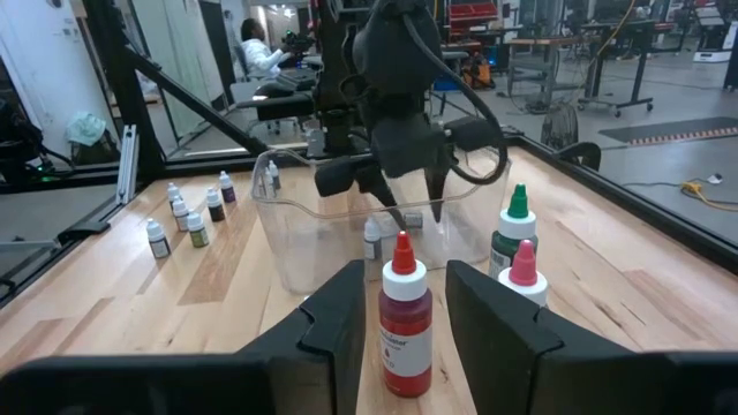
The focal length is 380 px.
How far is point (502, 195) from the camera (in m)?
0.364
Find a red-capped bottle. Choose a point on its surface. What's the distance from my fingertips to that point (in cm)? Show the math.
Where the fingertips would meet: pixel (406, 272), depth ~ 10.9 cm
Red-capped bottle: pixel (404, 311), depth ~ 22.5 cm
Ahead = object depth - fingertip depth = 22.5 - 10.9 = 11.6 cm
Right of the fingertips ~ 1.0 cm
Down from the fingertips ~ 4.3 cm
Total distance = sqrt(ahead**2 + right**2 + down**2) = sqrt(11.6**2 + 1.0**2 + 4.3**2) = 12.4 cm
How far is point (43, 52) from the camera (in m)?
2.713
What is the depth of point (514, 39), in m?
3.093
